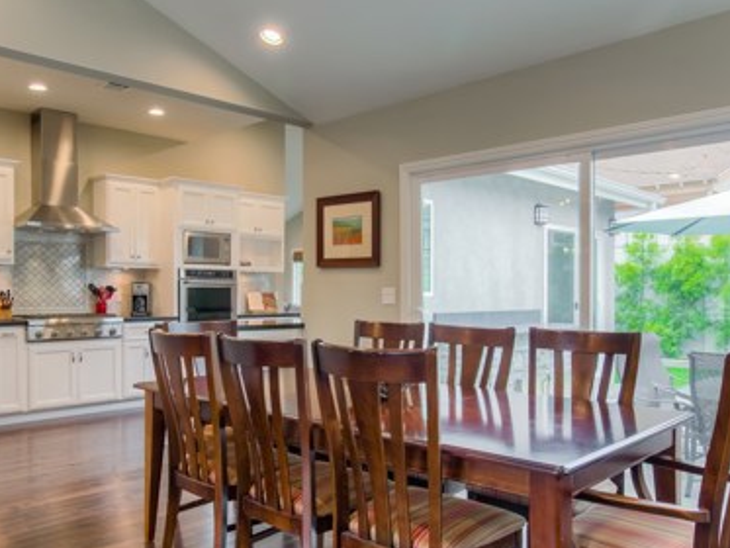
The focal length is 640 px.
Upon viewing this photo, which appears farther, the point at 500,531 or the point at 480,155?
the point at 480,155

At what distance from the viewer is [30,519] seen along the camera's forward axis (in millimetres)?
3160

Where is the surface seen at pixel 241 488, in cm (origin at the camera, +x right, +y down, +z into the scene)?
(-47, 81, 235)

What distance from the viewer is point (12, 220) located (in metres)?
5.65

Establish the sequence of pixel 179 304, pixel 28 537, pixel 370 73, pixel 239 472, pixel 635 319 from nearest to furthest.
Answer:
pixel 239 472 < pixel 28 537 < pixel 635 319 < pixel 370 73 < pixel 179 304

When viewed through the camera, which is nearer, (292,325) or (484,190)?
(484,190)

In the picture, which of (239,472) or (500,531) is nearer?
(500,531)

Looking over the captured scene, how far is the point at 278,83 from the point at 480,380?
2.80 meters

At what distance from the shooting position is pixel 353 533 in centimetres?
200

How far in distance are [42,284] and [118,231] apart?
912 mm

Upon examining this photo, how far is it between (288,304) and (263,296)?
103 cm

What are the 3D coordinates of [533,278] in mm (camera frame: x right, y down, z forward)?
(1050, 38, 4137)

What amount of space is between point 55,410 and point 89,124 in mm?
2920

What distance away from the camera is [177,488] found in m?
2.68

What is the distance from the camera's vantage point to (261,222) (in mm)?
7513

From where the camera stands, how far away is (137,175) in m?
6.96

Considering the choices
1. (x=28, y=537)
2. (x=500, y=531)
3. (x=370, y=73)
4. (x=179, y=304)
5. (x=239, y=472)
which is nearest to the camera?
(x=500, y=531)

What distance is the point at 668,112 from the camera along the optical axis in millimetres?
3505

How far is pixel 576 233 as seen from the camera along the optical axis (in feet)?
12.9

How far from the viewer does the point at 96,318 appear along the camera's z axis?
589 cm

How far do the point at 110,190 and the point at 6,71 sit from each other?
5.26 feet

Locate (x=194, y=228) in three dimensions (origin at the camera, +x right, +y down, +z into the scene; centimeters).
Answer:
(-181, -48, 673)

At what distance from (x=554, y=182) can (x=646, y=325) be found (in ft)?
3.35
